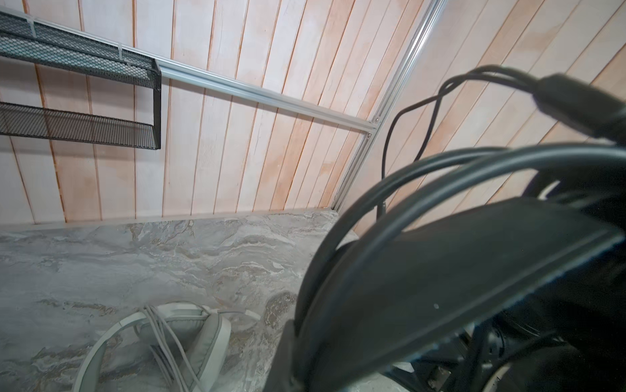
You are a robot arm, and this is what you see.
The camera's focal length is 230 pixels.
Find the distance between the spot at (x=266, y=99) and the camera. Report lengths in centimeters. A rough figure will do. Answer in a sentence. -> The z-distance from the camera to the spot at (x=266, y=99) is 61 centimeters.
Find the distance between the spot at (x=42, y=177) and the camera. Report lengths in centimeters. A rough figure will do. Answer in a sentence. -> The z-distance from the camera to the spot at (x=42, y=177) is 46 centimeters.
Find the distance between the spot at (x=328, y=175) and the camera. Report lengths in centimeters. A rough figure will do. Answer in a sentence. -> The z-distance from the camera to the spot at (x=328, y=175) is 97 centimeters.
Find the distance between the spot at (x=175, y=368) and the camera. Report lengths in centimeters. A rough figure will do. Answer in a sentence. -> The z-distance from the camera to the spot at (x=175, y=368) is 31 centimeters.
Find the distance between the spot at (x=251, y=279) and the camera. Report lengths in centimeters. A rough figure will do. Answer in a sentence. -> The z-distance from the camera to the spot at (x=251, y=279) is 58 centimeters.
